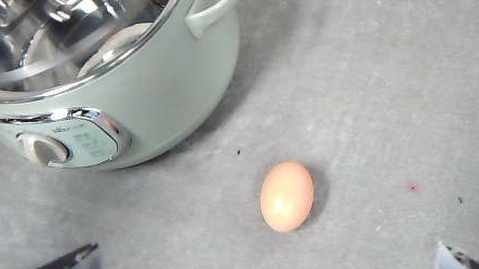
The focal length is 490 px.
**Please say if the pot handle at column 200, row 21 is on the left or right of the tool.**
left

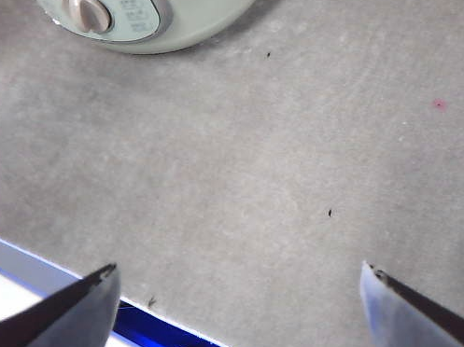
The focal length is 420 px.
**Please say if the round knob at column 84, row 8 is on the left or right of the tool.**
left

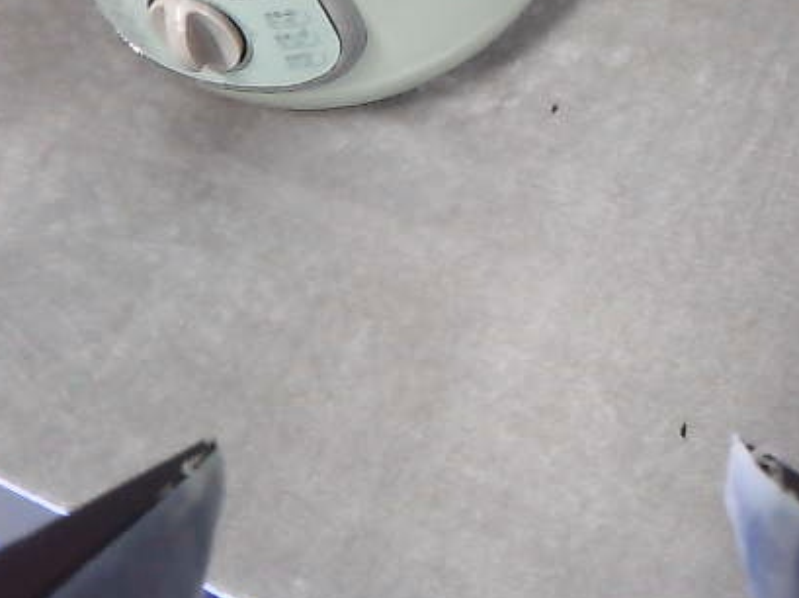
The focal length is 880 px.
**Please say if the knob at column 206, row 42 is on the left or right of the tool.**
left

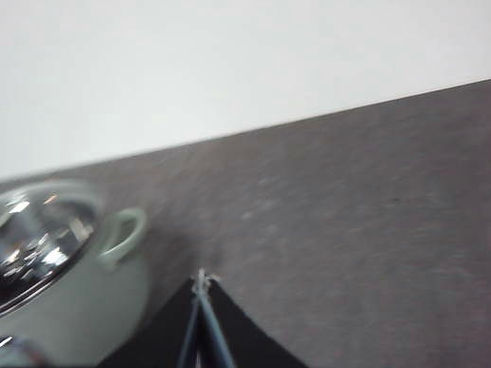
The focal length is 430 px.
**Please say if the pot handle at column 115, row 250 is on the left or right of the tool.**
left

